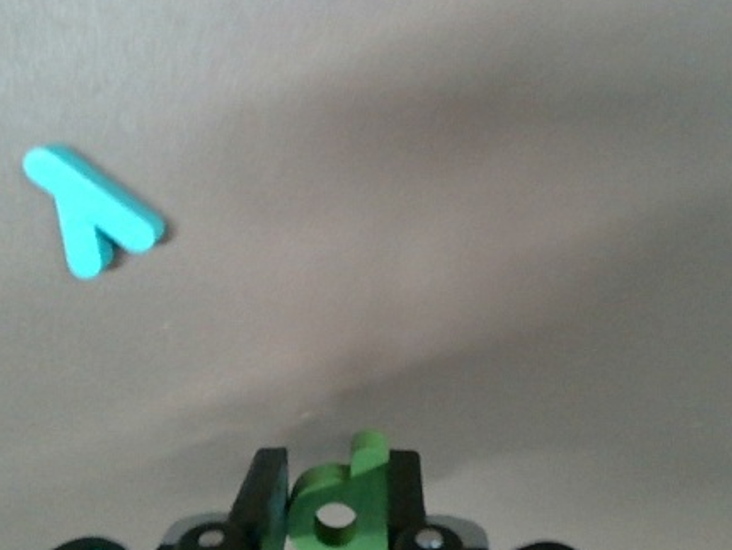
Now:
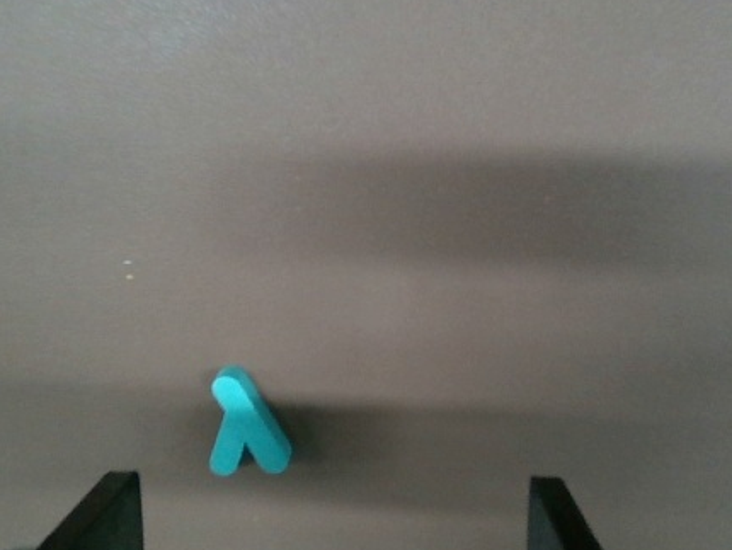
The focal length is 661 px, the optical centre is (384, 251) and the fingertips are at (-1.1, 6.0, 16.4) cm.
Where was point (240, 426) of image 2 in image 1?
[81, 207]
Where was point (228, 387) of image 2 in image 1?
[48, 166]
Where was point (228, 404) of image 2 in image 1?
[56, 186]
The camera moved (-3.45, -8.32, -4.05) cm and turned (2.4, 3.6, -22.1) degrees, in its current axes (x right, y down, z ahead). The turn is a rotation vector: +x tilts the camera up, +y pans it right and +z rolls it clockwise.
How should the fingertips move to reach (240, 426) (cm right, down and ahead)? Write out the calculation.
Match in image 1: (81, 207)
Lens distortion: small
Corrected for the turn = (81, 207) rotated by (-2.4, -3.6, 22.1) degrees = (67, 112)
Shift in y = 112 - 426 = -314 px
Pixels from centre = 112 - 251 = -139 px
Depth = (focal length * move down - pixels from centre * move ahead) / shift = (661 * (-8.32) - (-139) * (-4.05)) / (-314) = (-5499.52 - 562.95) / (-314) = -6062.47 / (-314) = 19.3 cm
Right of the camera = (x - centre x) * depth / focal length = (240 - 384) * 19.3 / 661 = -4.2 cm
Down from the camera = (y - centre y) * depth / focal length = (426 - 251) * 19.3 / 661 = 5.1 cm
From the fingertips = (right, down, depth) - fingertips = (-4.2, 5.1, 19.3) - (-1.1, 6.0, 16.4) = (-3.1, -0.9, 2.9) cm
Is that point where the fingertips would close? no
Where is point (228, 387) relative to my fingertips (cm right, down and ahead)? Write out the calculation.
Match in image 1: (48, 166)
Lens distortion: small
Corrected for the turn = (48, 166) rotated by (-2.4, -3.6, 22.1) degrees = (52, 60)
Shift in y = 60 - 387 = -327 px
Pixels from centre = 60 - 251 = -191 px
Depth = (focal length * move down - pixels from centre * move ahead) / shift = (661 * (-8.32) - (-191) * (-4.05)) / (-327) = (-5499.52 - 773.55) / (-327) = -6273.07 / (-327) = 19.2 cm
Right of the camera = (x - centre x) * depth / focal length = (228 - 384) * 19.2 / 661 = -4.5 cm
Down from the camera = (y - centre y) * depth / focal length = (387 - 251) * 19.2 / 661 = 4.0 cm
From the fingertips = (right, down, depth) - fingertips = (-4.5, 4.0, 19.2) - (-1.1, 6.0, 16.4) = (-3.4, -2.0, 2.8) cm
Is that point where the fingertips would close? no
